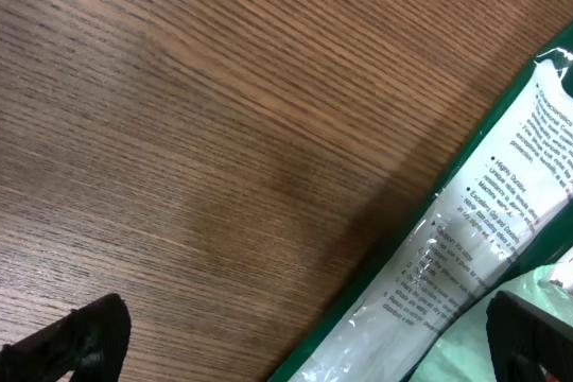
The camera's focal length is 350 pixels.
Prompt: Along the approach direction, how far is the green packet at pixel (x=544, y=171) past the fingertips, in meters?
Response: 0.056 m.

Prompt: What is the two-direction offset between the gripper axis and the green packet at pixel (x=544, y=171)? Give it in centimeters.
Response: 9.4 cm right, 2.0 cm up.

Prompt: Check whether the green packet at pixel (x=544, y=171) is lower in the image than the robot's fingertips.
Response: No.

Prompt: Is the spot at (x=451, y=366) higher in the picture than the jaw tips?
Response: No.

